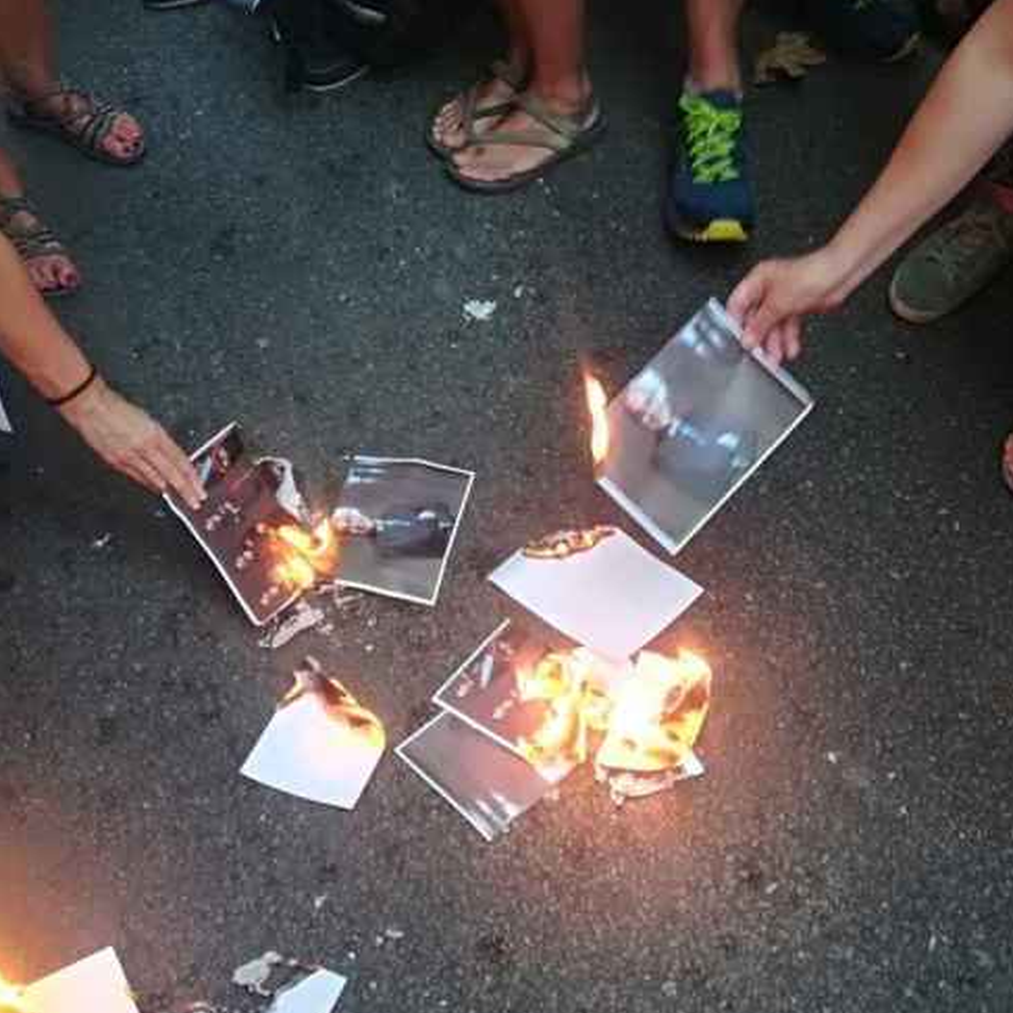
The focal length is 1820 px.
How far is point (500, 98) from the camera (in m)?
2.16
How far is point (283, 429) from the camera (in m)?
1.93
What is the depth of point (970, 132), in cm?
154.6
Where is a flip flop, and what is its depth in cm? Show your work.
Pixel: (541, 136)
Edges: (452, 179), (600, 115)
Apparent span = sqrt((600 - 452)^2 + (179 - 115)^2) = 161 px
Actual span ≈ 18.9 cm
Depth = focal length * actual span / apparent span = 1820 * 18.9 / 161 = 213.7 cm
